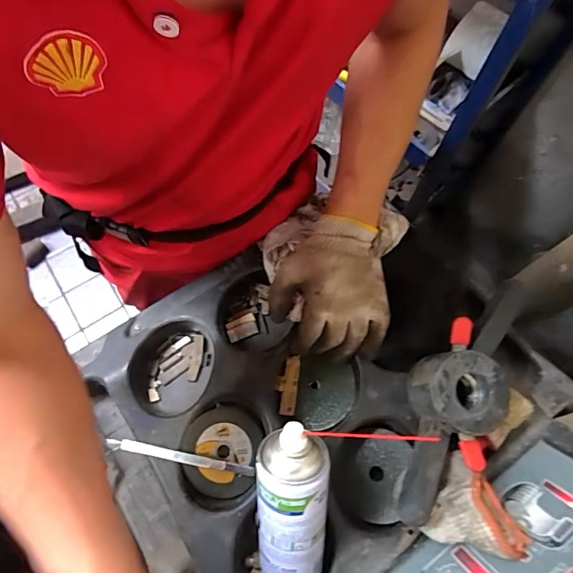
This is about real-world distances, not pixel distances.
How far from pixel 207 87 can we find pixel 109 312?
4.523 feet

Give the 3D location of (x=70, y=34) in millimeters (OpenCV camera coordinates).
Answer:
(-101, -117, 197)

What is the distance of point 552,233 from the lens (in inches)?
45.30

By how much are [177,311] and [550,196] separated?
38.31 inches

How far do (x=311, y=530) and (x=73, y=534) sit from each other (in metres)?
0.201

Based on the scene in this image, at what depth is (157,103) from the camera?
0.803ft

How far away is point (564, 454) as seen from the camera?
1.530 feet

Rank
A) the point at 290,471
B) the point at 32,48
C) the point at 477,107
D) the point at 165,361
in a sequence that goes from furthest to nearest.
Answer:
the point at 477,107
the point at 165,361
the point at 290,471
the point at 32,48

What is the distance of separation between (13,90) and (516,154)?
3.657ft

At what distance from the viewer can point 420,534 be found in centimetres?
45.5

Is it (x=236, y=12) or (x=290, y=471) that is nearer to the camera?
(x=236, y=12)

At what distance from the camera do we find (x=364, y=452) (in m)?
0.514

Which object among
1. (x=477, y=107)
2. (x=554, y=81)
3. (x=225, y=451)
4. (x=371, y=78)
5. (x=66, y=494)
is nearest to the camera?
(x=66, y=494)

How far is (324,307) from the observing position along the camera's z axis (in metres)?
0.482

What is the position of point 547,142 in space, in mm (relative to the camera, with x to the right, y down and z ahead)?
(582, -320, 978)

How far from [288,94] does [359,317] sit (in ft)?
0.874

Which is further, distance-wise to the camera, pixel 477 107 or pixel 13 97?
pixel 477 107

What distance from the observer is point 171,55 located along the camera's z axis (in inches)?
8.66

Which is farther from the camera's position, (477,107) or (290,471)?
(477,107)

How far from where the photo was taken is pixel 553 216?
3.654ft

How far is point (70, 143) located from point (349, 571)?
0.460m

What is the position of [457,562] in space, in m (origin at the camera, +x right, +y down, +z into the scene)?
(0.164, 0.264, 0.425)

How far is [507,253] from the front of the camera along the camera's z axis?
1.252 m
